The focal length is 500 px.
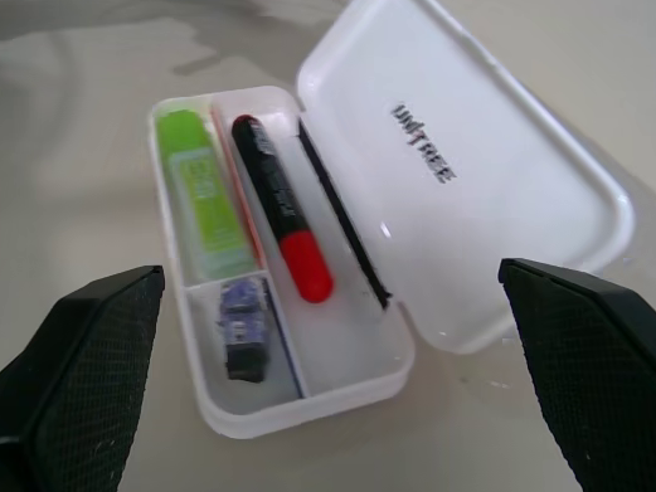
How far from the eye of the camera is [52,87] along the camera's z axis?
322mm

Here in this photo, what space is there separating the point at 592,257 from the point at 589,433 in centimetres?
11.1

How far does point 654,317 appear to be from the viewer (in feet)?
0.236

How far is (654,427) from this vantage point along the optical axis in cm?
6.4

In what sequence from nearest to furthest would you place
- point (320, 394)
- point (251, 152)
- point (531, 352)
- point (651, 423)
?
point (651, 423) → point (531, 352) → point (320, 394) → point (251, 152)

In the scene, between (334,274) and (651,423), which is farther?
(334,274)

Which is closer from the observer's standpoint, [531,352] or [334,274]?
[531,352]

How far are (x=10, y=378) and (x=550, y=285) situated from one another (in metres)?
0.083

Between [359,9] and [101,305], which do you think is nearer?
[101,305]

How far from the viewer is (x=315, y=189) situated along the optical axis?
0.280 meters

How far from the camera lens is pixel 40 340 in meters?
0.064

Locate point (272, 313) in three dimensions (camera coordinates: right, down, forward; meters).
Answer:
(-0.025, 0.030, 0.223)

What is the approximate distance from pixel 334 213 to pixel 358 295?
5.2 centimetres

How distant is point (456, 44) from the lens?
227 mm

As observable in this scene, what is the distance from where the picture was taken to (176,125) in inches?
11.02

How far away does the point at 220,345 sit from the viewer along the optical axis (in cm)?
21.5

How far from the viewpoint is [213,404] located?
0.193m

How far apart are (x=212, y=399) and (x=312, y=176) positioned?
0.140 meters

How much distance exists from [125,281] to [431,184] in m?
0.173

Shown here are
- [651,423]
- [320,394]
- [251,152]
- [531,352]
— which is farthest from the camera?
[251,152]

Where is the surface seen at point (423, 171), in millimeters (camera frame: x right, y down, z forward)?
(44, -35, 236)

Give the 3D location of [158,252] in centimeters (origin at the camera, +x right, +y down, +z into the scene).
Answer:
(-8.6, 0.3, 24.5)

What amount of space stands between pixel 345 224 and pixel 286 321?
6.8 cm
